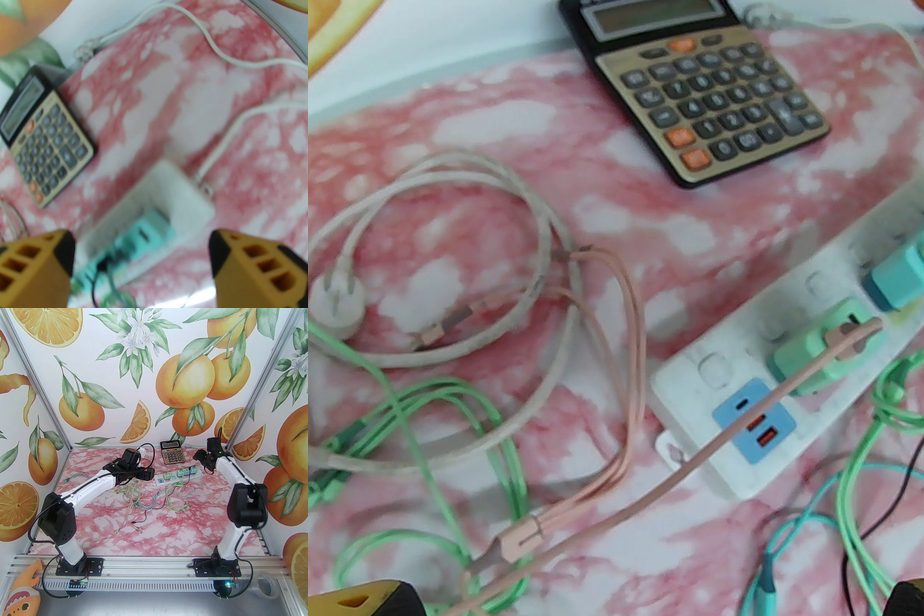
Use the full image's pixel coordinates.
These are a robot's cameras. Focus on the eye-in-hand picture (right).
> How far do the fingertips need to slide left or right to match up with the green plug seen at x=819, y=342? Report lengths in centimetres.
right: 9 centimetres
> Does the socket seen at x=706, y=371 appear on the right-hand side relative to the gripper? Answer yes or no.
yes
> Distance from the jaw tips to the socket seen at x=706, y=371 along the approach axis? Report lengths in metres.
0.18 metres
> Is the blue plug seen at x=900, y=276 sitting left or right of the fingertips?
right
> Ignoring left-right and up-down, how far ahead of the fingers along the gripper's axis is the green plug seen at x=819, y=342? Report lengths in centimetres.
16 centimetres
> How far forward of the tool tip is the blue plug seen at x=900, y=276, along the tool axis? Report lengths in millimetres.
191 millimetres
